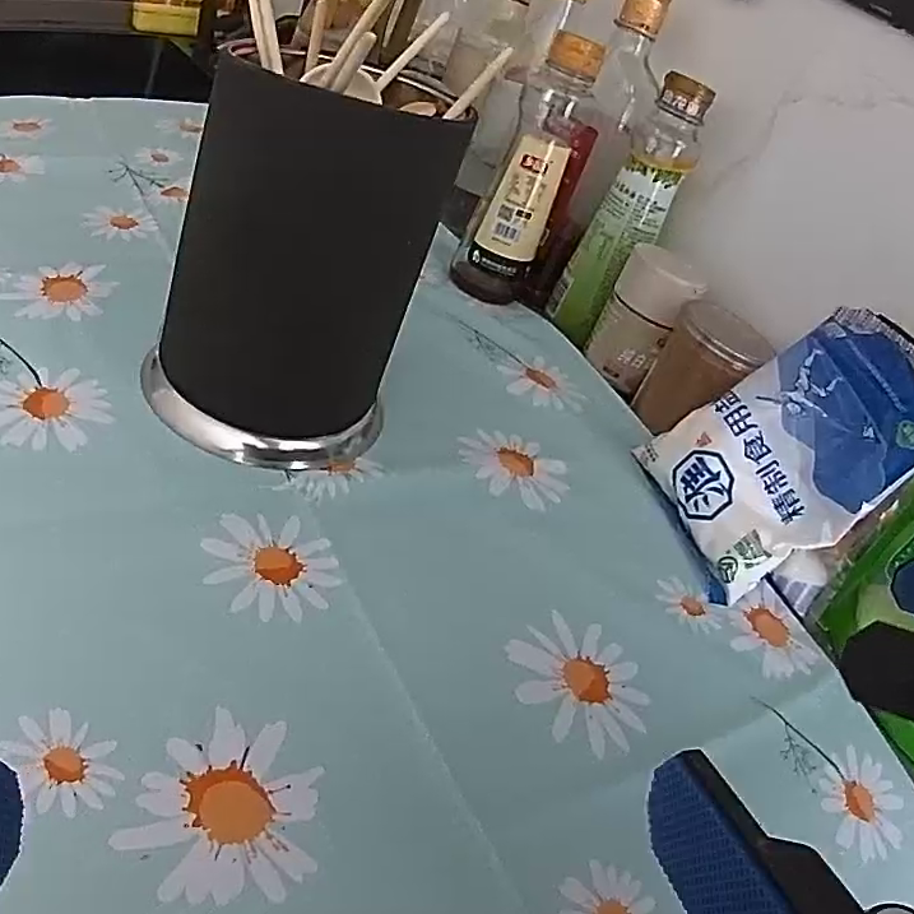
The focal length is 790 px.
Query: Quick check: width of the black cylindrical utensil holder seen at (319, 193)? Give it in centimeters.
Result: 9.9 centimeters.
